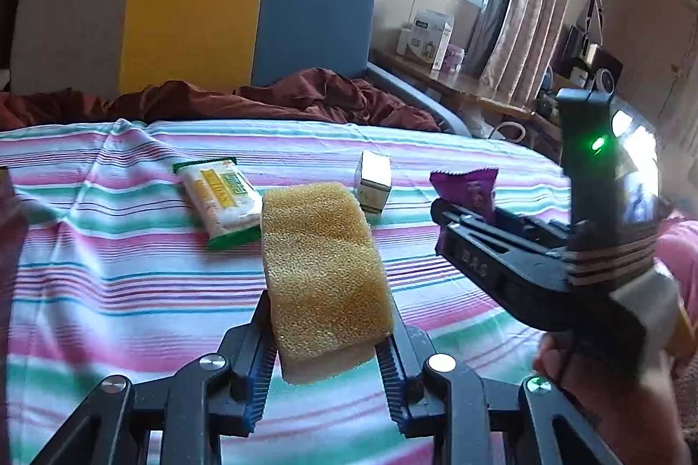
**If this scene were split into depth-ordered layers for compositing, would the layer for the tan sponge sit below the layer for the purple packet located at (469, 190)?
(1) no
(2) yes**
(1)

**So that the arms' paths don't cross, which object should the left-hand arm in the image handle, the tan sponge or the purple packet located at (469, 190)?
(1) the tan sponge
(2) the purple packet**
(1)

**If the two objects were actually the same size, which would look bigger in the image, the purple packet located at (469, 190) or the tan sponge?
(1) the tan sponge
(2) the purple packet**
(1)

